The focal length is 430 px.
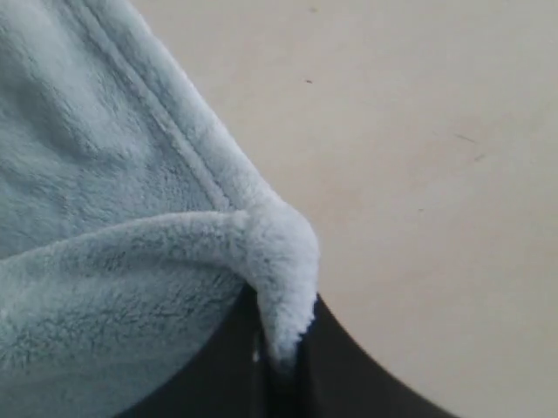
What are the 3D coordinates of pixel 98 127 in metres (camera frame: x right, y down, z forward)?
(-0.070, -0.025, 0.168)

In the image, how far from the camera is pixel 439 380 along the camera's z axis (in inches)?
8.23

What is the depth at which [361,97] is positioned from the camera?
207 mm

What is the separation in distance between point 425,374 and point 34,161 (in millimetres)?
198

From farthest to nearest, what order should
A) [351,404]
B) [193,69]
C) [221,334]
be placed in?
[193,69]
[221,334]
[351,404]

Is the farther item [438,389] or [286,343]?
[438,389]

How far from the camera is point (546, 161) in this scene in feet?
0.678

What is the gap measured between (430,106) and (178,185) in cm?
12.4

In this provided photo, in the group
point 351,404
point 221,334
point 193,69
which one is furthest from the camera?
point 193,69

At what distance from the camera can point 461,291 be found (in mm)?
208

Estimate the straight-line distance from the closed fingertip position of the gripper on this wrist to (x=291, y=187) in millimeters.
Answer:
92

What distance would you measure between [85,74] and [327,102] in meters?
0.106

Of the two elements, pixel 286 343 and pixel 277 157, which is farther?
pixel 277 157

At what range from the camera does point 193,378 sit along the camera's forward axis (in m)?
0.070

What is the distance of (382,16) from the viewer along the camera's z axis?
0.679ft

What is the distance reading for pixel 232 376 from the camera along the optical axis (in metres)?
0.070

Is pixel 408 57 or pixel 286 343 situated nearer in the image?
pixel 286 343

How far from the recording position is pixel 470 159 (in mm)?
206

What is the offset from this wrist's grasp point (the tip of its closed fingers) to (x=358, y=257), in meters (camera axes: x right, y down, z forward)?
(0.040, 0.000, 0.086)

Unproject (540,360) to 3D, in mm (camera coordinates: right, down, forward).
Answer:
(128, 82, 210)

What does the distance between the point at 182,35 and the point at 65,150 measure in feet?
0.257

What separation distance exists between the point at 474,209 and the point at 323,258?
0.249 ft

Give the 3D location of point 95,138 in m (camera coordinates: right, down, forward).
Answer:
(-0.070, -0.020, 0.167)

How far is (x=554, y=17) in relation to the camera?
0.205 metres

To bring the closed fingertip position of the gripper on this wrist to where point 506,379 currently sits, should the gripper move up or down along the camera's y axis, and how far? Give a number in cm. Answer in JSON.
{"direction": "down", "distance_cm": 5.9}

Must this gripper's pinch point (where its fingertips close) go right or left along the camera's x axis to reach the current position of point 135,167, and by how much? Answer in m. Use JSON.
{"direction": "left", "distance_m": 0.056}

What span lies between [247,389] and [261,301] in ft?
0.108
